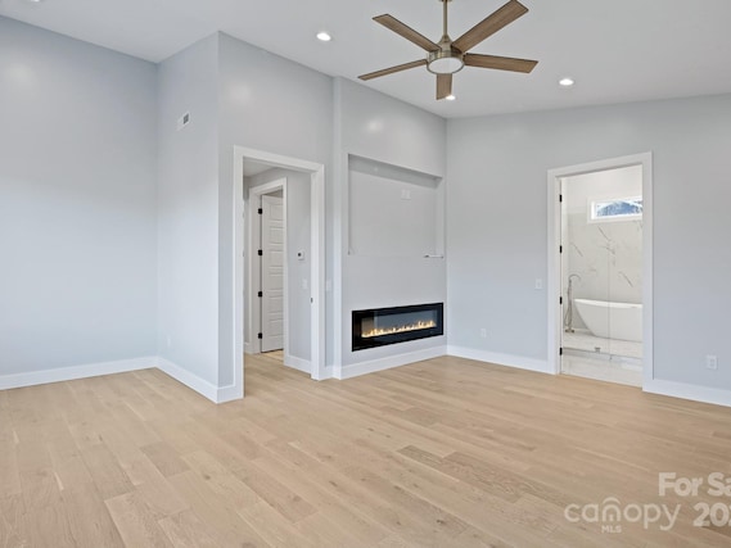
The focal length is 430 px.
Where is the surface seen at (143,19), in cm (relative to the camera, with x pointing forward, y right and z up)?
(401, -204, 235)

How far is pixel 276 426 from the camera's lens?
3420mm

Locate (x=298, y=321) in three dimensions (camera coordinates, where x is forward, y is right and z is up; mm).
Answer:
(5330, -824, -590)

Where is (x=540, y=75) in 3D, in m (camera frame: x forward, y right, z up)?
(4.07, 1.70, 1.93)

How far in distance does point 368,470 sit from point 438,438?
28.3 inches

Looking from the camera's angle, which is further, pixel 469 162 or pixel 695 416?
pixel 469 162

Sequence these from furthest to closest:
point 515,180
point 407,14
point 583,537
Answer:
1. point 515,180
2. point 407,14
3. point 583,537

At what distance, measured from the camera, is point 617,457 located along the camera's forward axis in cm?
281

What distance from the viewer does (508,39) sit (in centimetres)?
348

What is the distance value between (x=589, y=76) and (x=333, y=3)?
2450mm

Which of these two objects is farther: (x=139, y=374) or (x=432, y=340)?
(x=432, y=340)

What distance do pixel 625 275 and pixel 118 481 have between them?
7729 mm

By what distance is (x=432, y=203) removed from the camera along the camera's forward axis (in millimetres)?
6051

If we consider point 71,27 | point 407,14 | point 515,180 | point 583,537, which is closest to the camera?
point 583,537

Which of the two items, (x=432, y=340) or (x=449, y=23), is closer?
(x=449, y=23)

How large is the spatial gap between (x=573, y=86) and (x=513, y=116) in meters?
1.17

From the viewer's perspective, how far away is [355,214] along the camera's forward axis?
5121mm

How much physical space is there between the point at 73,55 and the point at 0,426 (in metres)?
3.76

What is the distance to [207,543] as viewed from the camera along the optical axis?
199cm

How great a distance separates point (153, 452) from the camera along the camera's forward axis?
2.96 meters

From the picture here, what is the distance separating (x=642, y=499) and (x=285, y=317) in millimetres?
4173

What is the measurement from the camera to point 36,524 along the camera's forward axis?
2.15 meters

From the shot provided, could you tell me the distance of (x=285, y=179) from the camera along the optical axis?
18.2 feet
